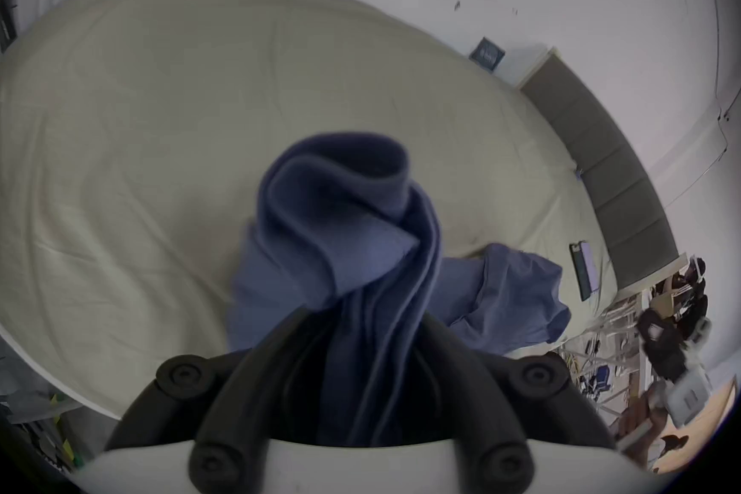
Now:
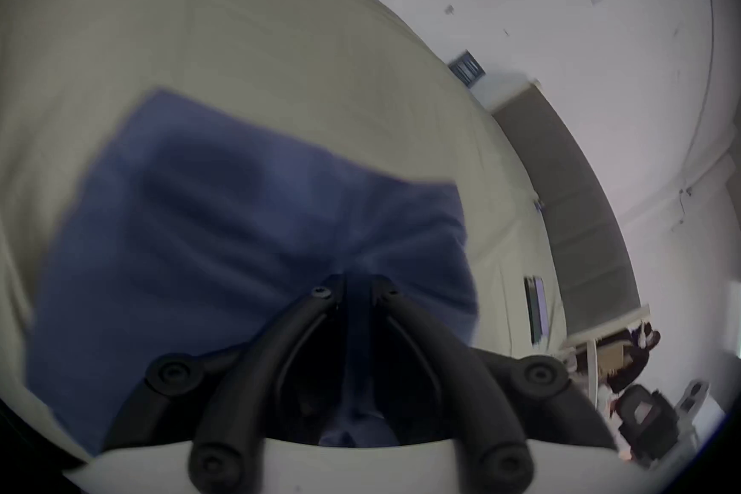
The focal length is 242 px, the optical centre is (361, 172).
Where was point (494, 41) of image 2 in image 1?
[505, 21]
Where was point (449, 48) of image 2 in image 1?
[467, 40]
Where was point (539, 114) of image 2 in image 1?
[563, 82]
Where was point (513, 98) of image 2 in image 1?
[537, 69]
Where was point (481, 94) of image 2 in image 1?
[505, 73]
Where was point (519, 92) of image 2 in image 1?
[541, 62]
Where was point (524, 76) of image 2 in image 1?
[543, 46]
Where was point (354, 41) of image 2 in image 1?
[399, 103]
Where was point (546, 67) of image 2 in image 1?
[560, 32]
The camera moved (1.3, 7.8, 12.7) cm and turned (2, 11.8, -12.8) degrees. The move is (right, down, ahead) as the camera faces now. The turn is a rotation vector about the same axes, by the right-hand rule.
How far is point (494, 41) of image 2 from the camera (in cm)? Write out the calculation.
In image 1: (505, 21)
Lens distortion: too large to triangulate
Depth by eye: about 94.0 cm
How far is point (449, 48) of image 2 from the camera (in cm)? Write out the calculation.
In image 1: (467, 40)
Lens distortion: too large to triangulate
Depth by eye: about 100.7 cm
